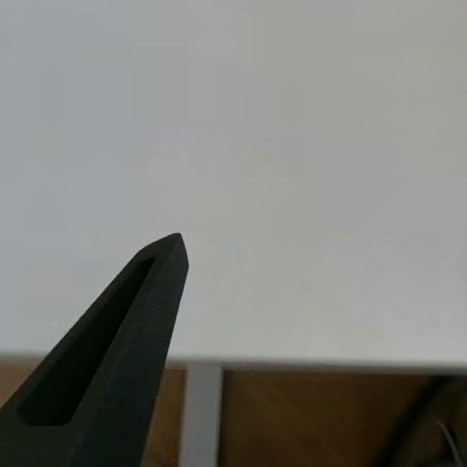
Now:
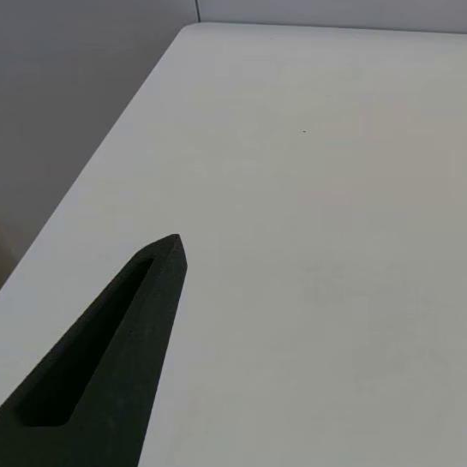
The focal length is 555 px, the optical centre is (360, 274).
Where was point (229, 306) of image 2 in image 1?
[144, 177]
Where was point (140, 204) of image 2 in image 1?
[37, 60]
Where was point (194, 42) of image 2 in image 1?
out of view
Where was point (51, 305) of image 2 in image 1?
out of view
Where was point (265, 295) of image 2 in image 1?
[178, 165]
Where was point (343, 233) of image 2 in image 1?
[253, 98]
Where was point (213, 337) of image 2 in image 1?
[131, 208]
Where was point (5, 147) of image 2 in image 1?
out of view
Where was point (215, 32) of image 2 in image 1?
out of view
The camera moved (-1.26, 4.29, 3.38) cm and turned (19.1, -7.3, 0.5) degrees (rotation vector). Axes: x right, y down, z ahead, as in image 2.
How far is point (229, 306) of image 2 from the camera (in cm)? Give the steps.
Match in image 1: (144, 177)
Lens distortion: small
Without the rotation = (144, 177) rotated by (-19.1, 7.3, -0.5) degrees = (223, 366)
Parallax in y = 366 - 306 = 60 px
Pixels from centre = 366 - 274 = 92 px
Depth = (focal length * move down - pixels from centre * move ahead) / parallax = (555 * 4.29 - 92 * 3.38) / 60 = (2380.95 - 310.96) / 60 = 2069.99 / 60 = 34.5 cm
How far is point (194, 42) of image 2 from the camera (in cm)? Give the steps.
Match in image 1: out of view, so can't triangulate
Estimated depth: about 62.6 cm
